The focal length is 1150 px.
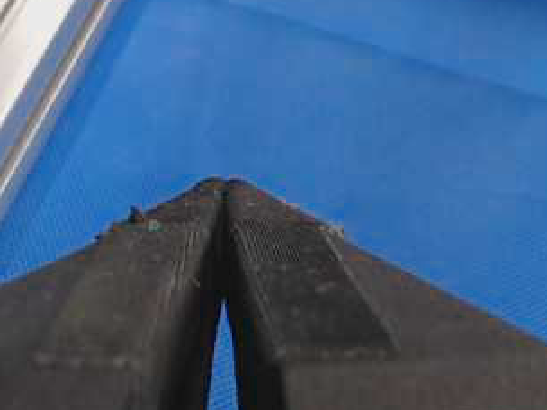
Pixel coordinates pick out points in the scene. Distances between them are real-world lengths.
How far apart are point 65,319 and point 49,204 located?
0.18 m

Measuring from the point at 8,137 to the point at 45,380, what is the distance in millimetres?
175

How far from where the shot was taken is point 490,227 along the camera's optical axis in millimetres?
271

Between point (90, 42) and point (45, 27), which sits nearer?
point (45, 27)

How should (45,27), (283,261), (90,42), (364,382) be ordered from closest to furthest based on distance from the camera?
(364,382)
(283,261)
(45,27)
(90,42)

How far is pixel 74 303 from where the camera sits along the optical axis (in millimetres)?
92

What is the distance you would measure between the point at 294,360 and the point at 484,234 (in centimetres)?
19.6

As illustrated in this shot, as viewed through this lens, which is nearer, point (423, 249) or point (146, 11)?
point (423, 249)

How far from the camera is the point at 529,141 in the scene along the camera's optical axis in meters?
0.29

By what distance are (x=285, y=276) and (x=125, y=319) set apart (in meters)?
0.02

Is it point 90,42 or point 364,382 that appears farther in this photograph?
point 90,42

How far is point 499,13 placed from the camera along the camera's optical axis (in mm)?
315

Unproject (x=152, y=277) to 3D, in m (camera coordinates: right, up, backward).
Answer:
(-0.011, -0.006, -0.102)

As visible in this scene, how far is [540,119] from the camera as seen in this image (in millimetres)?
293

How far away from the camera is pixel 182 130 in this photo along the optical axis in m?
0.28

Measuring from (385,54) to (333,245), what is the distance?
0.19 metres

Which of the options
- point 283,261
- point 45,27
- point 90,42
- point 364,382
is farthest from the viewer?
point 90,42

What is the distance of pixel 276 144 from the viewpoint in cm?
28.0

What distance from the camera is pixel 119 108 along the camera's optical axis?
0.28 m

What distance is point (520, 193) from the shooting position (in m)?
0.28

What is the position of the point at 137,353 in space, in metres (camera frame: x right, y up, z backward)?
(-0.009, -0.010, -0.080)

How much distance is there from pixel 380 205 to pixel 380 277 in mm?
171

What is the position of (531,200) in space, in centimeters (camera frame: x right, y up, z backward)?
(6.1, 0.1, -27.7)
